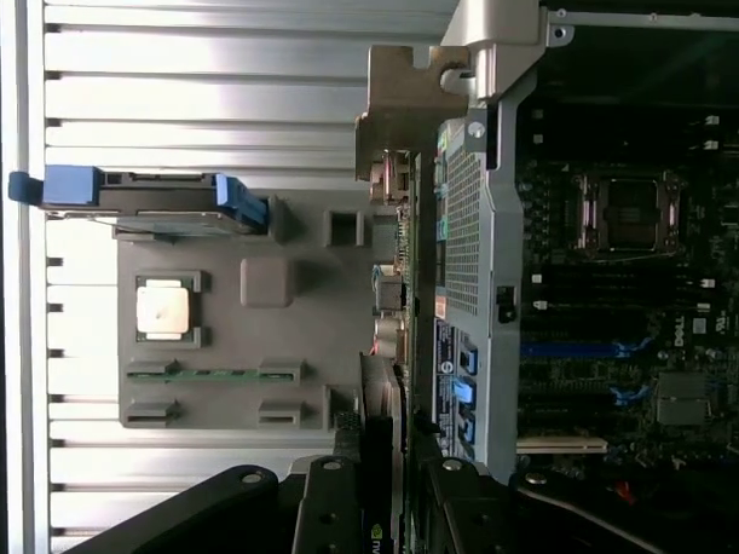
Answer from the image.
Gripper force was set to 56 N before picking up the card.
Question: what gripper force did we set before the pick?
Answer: It was set to 56 N.

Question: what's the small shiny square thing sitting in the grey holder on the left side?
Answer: It looks like a CPU with a metal lid.

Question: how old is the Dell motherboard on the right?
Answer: Can't tell its age from the photo.

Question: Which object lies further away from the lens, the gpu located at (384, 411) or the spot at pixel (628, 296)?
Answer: the spot at pixel (628, 296)

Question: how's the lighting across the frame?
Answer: Bright on the left, dark on the right.

